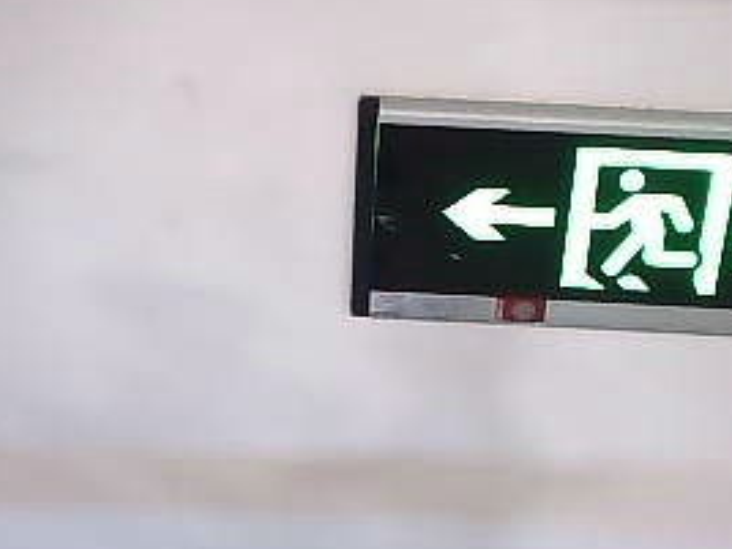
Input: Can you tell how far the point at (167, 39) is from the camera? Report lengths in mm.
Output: 775 millimetres
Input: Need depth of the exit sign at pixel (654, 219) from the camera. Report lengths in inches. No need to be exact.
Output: 33 inches
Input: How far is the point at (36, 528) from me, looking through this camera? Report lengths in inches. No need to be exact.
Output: 39 inches
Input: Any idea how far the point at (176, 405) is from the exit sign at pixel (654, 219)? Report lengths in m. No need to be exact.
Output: 0.37 metres
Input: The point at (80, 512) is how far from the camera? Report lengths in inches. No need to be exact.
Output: 39 inches
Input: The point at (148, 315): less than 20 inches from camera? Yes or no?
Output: no
